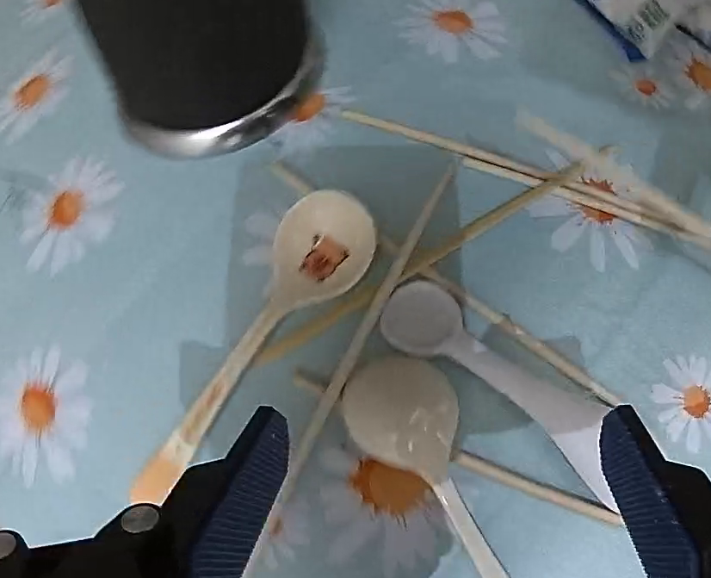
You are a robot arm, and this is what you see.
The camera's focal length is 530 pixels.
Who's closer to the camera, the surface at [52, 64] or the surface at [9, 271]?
surface at [9, 271]
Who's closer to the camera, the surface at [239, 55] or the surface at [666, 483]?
surface at [666, 483]
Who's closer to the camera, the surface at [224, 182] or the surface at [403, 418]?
surface at [403, 418]
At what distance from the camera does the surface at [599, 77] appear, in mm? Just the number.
256
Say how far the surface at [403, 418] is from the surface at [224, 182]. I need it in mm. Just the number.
134
